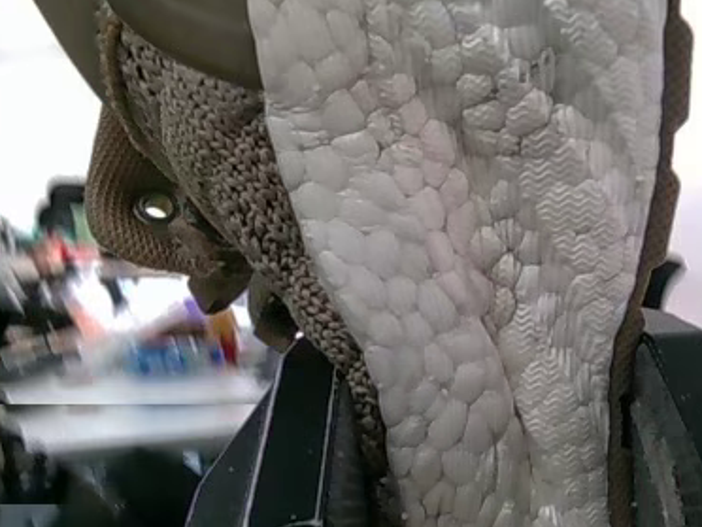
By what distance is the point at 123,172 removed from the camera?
95mm

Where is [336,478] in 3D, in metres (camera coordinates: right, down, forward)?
(-0.001, 0.020, 0.067)

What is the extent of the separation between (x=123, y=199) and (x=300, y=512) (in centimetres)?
5.3

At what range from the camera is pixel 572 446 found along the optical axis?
0.078 metres

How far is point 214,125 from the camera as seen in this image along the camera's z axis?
0.074 m

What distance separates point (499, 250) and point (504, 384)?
0.014 m

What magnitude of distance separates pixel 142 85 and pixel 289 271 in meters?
0.024

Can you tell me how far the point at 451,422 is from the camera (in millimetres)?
75

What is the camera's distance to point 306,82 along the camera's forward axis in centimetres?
6.8

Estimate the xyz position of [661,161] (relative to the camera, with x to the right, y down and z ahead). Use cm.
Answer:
(3.3, -1.1, 7.6)

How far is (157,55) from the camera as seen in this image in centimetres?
7.6

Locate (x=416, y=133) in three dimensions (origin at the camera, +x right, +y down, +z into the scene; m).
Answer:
(0.006, -0.012, 0.071)

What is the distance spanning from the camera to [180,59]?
2.87 inches

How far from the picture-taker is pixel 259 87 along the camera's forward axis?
0.231 feet

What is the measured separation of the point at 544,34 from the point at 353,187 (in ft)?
0.075

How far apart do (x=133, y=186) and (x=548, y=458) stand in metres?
0.061

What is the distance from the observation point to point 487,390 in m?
0.075
